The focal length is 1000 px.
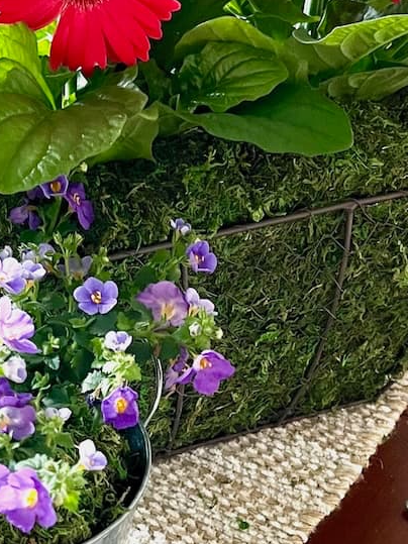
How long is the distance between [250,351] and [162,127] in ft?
0.50

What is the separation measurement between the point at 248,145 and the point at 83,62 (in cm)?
14

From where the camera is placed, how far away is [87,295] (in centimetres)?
46

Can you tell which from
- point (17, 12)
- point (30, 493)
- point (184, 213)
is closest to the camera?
point (30, 493)

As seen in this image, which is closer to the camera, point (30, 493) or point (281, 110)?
point (30, 493)

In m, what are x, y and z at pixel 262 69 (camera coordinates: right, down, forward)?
(0.03, -0.11, 0.54)

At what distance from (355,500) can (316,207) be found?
18cm

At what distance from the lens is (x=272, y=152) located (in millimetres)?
569

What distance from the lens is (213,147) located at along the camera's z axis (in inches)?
22.2

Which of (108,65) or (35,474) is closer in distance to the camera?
(35,474)

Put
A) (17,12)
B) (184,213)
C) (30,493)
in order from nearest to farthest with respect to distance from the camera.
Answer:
(30,493), (17,12), (184,213)

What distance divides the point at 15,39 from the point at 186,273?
0.15 m

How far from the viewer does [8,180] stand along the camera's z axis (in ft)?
1.50

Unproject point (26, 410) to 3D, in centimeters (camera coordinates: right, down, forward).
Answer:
(-7, 5, 40)

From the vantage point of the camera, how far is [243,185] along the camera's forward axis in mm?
566

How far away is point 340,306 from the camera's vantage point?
634 millimetres

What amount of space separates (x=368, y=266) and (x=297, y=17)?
0.53ft

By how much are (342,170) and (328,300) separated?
0.28 feet

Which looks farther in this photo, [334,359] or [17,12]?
[334,359]

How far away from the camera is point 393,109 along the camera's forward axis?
0.63 m

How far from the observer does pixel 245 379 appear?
24.7 inches

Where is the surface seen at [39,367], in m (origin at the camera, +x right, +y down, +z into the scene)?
(-0.07, 0.04, 0.45)

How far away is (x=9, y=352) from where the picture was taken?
0.41 meters
